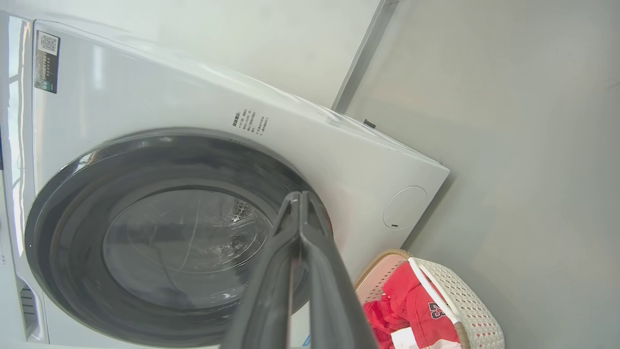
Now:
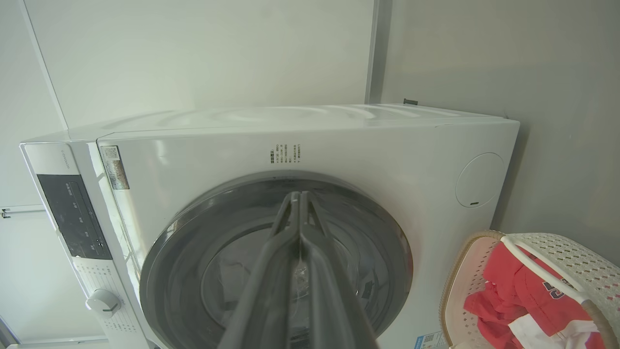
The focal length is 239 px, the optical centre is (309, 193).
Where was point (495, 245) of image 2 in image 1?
[400, 264]
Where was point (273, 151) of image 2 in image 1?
[239, 114]
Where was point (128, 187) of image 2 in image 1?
[54, 90]
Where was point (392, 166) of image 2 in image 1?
[342, 171]
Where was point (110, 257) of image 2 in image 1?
[2, 166]
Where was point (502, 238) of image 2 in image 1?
[409, 258]
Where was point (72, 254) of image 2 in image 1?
out of view
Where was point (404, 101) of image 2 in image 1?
[364, 121]
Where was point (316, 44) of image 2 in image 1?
[307, 34]
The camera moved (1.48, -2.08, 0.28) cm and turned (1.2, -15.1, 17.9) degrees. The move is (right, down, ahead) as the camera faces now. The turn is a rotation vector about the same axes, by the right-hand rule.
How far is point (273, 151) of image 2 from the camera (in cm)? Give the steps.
Same point in image 1: (239, 114)
Lens distortion: small
With the camera's turn undone = (239, 114) rotated by (-1.2, 15.1, -17.9) degrees = (284, 138)
Disparity in y = 138 - 151 = -13 px
Pixels from centre = 138 - 193 = -55 px
Depth = (focal length · move down - pixels from centre · move ahead) / disparity = (239 · (-2.08) - (-55) · 0.28) / (-13) = (-497.12 - (-15.4)) / (-13) = -481.72 / (-13) = 37.1 cm
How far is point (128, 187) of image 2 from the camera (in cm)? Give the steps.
Same point in image 1: (54, 90)
Lens distortion: too large to triangulate
Estimated depth ≈ 35.9 cm
